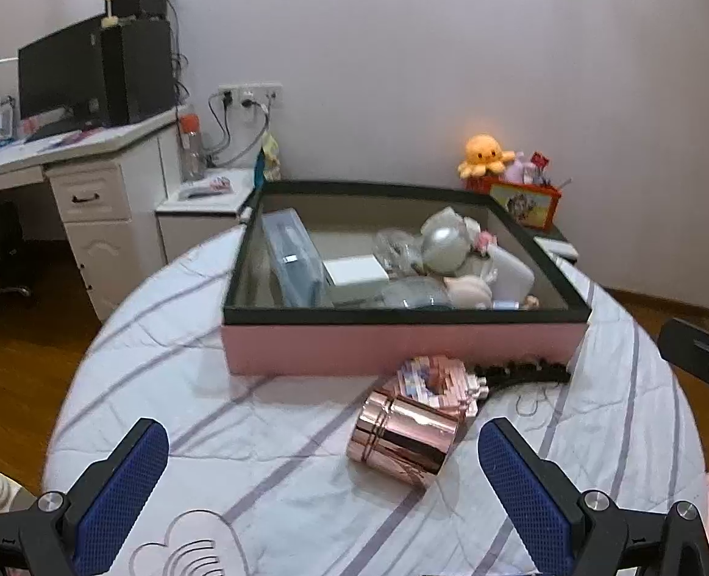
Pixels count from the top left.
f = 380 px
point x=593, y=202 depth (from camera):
142.1 cm
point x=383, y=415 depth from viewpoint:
18.9 cm
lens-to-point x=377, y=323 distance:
23.8 cm
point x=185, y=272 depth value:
34.6 cm
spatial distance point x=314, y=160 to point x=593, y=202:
123.8 cm
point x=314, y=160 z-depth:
139.5 cm
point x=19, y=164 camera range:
80.5 cm
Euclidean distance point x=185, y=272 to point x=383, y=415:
25.4 cm
